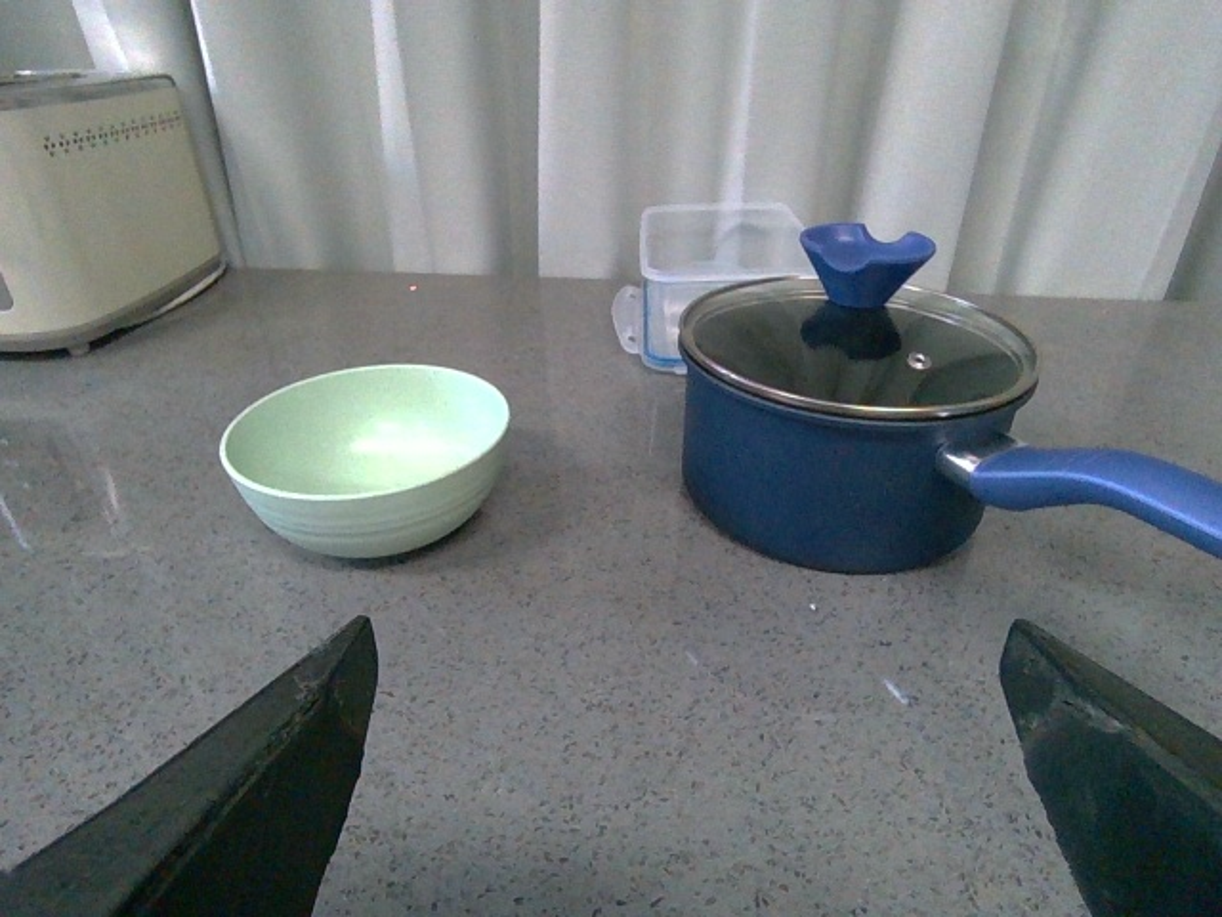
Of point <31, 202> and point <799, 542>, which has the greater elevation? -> Point <31, 202>.
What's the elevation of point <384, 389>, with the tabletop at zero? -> 45 millimeters.
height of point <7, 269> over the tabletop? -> 69 millimeters.
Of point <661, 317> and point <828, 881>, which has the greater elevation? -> Point <661, 317>.
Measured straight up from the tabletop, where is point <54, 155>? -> 139 millimeters.
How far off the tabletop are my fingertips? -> 154 millimeters.
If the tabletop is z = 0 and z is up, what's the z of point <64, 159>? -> 135 millimeters.
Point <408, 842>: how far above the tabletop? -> 0 millimeters.
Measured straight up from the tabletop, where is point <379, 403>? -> 38 millimeters.
